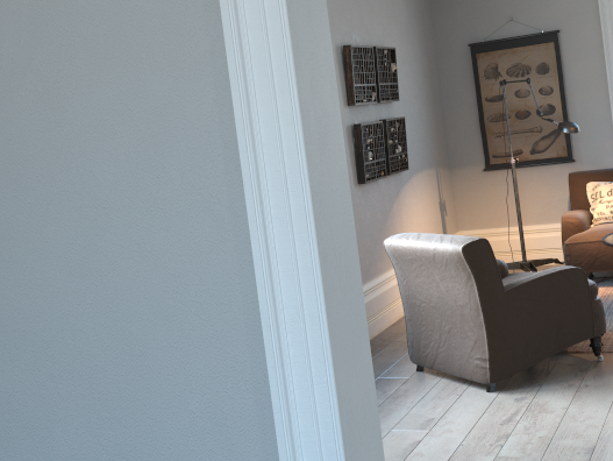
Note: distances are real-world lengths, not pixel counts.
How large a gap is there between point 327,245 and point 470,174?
734 cm

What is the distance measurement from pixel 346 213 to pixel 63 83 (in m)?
0.69

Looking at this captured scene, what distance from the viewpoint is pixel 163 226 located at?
2223 millimetres

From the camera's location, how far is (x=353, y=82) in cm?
702

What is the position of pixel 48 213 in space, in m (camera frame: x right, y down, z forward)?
(-0.59, -0.04, 2.34)

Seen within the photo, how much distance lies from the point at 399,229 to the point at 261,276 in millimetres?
5823

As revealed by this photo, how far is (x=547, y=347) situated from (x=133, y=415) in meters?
3.54

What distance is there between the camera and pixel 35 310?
2387mm

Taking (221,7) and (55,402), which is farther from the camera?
(55,402)

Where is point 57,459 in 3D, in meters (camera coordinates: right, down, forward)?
(-0.58, 0.53, 2.42)

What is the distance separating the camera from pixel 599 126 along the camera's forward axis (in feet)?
29.0

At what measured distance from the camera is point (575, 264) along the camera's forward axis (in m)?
7.78

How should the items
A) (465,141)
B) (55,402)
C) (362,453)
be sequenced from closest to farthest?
(362,453) < (55,402) < (465,141)

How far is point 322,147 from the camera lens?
214cm

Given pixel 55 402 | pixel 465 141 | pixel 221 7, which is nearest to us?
pixel 221 7

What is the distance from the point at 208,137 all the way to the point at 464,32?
7341mm

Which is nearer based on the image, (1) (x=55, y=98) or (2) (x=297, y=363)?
(2) (x=297, y=363)

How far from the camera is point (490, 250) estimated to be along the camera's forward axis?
5297 mm

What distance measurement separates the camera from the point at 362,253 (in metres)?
7.09

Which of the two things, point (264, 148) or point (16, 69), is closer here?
point (264, 148)

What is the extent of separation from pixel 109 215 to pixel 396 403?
11.0ft

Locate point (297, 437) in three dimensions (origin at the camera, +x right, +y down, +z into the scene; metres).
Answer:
(-0.02, 0.42, 2.14)

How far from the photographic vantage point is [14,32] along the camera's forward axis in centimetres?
230
